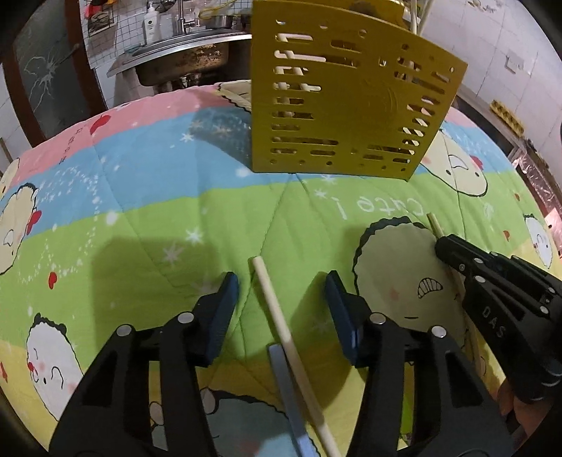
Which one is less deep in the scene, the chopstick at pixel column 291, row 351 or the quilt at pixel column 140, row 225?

chopstick

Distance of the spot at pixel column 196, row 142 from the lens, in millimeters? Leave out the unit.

177

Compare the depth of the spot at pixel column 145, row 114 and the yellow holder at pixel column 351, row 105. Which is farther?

spot at pixel column 145, row 114

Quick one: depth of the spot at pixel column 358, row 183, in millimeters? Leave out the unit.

169

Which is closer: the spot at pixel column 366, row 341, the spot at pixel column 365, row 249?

spot at pixel column 366, row 341

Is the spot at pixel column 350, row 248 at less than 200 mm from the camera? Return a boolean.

true

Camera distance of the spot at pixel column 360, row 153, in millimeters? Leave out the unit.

157

